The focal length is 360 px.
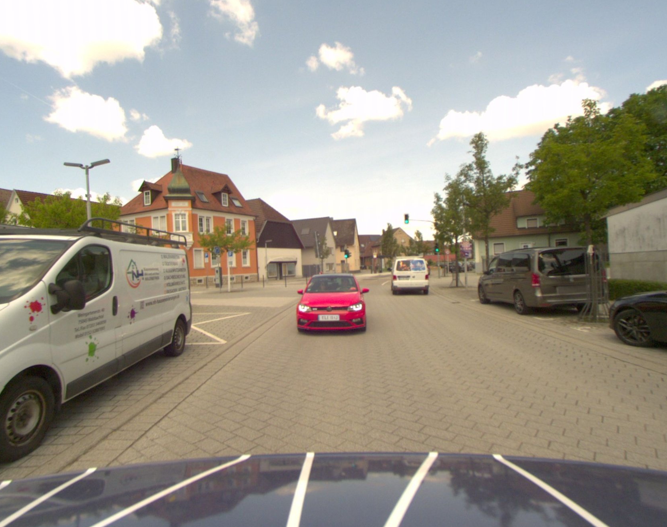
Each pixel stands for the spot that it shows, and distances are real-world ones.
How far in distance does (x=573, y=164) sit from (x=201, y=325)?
33.6 ft

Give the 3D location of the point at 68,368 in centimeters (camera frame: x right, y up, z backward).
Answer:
(-259, -102, -336)

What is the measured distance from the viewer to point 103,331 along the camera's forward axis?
3.96 metres

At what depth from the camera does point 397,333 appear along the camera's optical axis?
9201 mm

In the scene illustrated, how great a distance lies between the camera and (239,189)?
43.7 metres

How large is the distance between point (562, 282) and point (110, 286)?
33.5ft

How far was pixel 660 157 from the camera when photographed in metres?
30.8

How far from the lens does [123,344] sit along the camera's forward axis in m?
4.41

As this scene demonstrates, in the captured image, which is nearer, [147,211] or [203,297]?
[203,297]

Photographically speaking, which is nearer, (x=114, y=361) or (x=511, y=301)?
(x=114, y=361)

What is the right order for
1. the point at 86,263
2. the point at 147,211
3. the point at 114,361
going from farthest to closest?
the point at 147,211, the point at 114,361, the point at 86,263

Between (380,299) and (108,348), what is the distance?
1527 centimetres

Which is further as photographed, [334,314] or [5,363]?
[334,314]

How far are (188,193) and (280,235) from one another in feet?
46.9

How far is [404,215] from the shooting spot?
35743mm

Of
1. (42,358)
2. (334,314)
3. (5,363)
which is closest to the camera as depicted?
(5,363)

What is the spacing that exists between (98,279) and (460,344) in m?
6.83

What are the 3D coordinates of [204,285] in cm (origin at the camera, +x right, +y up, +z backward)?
(-1277, -215, -3496)

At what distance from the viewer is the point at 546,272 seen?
994cm

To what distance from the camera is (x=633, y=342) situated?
658 centimetres

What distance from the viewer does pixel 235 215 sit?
38.9m

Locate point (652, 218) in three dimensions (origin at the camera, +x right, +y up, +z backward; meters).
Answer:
(10.00, 1.40, -12.22)

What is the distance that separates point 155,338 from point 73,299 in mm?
1944
